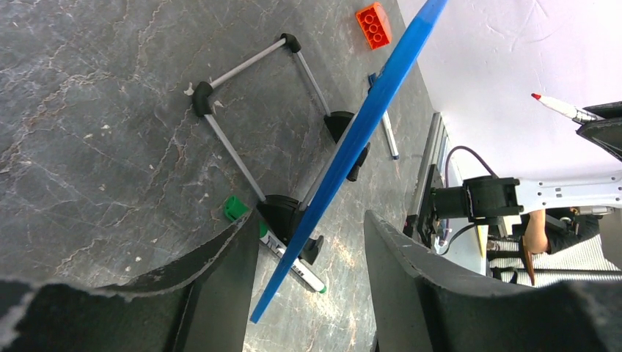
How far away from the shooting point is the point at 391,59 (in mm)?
76

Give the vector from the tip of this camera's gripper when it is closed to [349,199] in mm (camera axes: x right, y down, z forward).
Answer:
(43, 9, 241)

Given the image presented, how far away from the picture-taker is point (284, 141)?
11.96 inches

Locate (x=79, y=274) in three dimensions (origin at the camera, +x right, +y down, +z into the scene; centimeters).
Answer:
(-11.9, 4.9, 15.8)

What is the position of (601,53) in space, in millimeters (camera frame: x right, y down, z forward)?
(568, -247, 629)

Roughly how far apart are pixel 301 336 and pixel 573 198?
512 millimetres

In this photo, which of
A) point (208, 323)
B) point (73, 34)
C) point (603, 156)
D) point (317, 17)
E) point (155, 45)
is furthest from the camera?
point (603, 156)

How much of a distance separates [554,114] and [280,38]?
727 mm

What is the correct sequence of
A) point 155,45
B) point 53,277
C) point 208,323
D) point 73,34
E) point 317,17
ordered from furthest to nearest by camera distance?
point 317,17
point 155,45
point 73,34
point 53,277
point 208,323

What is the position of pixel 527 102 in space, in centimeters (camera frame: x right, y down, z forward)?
(49.8, -17.7, 74.2)

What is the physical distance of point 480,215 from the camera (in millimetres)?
560

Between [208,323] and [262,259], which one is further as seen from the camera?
[262,259]

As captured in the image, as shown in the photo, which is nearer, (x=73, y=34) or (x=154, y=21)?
(x=73, y=34)

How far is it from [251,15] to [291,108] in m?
0.09

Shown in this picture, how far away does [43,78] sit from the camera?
0.16 meters

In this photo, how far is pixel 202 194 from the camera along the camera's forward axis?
223 millimetres

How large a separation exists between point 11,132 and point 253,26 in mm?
203

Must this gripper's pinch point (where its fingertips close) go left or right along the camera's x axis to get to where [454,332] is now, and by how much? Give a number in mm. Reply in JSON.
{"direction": "right", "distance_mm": 26}

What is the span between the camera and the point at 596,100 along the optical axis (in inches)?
27.08

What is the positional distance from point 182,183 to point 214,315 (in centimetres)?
15.2

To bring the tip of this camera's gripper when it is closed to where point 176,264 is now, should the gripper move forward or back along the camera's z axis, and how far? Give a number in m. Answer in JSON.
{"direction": "back", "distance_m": 0.064}

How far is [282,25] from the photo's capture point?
1.063 ft

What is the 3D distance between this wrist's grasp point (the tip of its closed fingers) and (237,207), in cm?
10.3

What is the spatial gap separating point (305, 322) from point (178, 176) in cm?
17.8

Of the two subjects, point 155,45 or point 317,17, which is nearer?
point 155,45

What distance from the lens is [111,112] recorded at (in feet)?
0.59

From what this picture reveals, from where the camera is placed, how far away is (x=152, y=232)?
190 millimetres
